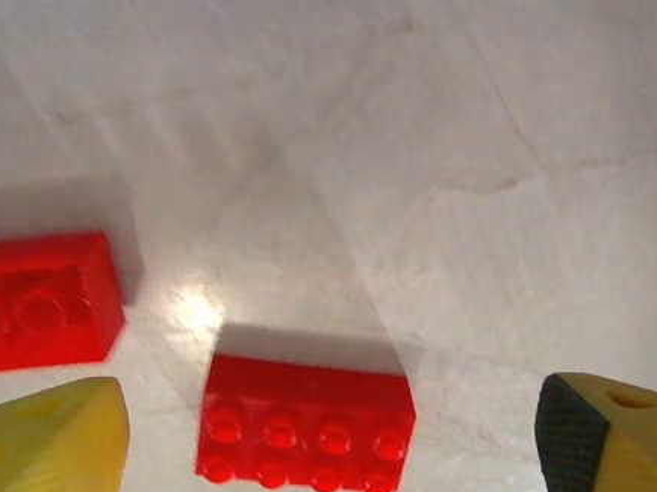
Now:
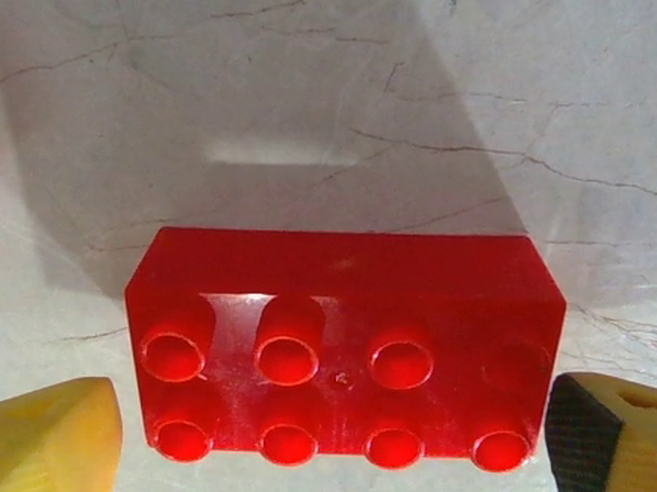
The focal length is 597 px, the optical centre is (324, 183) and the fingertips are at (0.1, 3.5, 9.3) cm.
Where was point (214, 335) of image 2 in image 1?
[245, 420]
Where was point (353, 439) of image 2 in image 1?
[306, 477]
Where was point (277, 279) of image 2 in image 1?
[278, 392]
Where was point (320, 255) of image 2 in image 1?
[300, 380]
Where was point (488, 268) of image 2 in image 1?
[384, 394]
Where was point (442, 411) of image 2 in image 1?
[352, 466]
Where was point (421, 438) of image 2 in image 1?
[340, 479]
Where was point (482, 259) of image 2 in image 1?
[382, 388]
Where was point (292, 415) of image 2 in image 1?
[277, 463]
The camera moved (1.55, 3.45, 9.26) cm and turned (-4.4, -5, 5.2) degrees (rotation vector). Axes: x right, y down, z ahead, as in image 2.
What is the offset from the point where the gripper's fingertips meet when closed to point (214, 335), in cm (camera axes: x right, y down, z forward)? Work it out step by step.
In image 1: (245, 420)
Lens distortion: small
Without the rotation = (245, 420) rotated by (4.4, 5, -5.2) degrees = (318, 371)
Shift in x = 318 - 214 = 104 px
Pixels from centre = 318 - 324 = -6 px
Depth = (focal length × move right - pixels from centre × move ahead) / shift = (597 × 1.55 - (-6) × 9.26) / 104 = (925.35 - (-55.56)) / 104 = 980.91 / 104 = 9.4 cm
Right of the camera = (x - centre x) × depth / focal length = (214 - 324) × 9.4 / 597 = -1.7 cm
Down from the camera = (y - centre y) × depth / focal length = (335 - 183) × 9.4 / 597 = 2.4 cm
From the fingertips = (right, down, depth) - fingertips = (-1.7, 2.4, 9.4) - (0.1, 3.5, 9.3) = (-1.8, -1.1, 0.1) cm
Between the fingers? maybe
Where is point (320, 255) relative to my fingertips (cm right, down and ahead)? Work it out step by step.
In image 1: (300, 380)
Lens distortion: small
Without the rotation = (300, 380) rotated by (4.4, 5, -5.2) degrees = (368, 330)
Shift in y = 330 - 255 = 75 px
Pixels from centre = 330 - 183 = 147 px
Depth = (focal length × move down - pixels from centre × move ahead) / shift = (597 × 3.45 - 147 × 9.26) / 75 = (2059.65 - 1361.22) / 75 = 698.43 / 75 = 9.3 cm
Right of the camera = (x - centre x) × depth / focal length = (320 - 324) × 9.3 / 597 = -0.1 cm
Down from the camera = (y - centre y) × depth / focal length = (255 - 183) × 9.3 / 597 = 1.1 cm
From the fingertips = (right, down, depth) - fingertips = (-0.1, 1.1, 9.3) - (0.1, 3.5, 9.3) = (-0.2, -2.4, 0.0) cm
Between the fingers? no
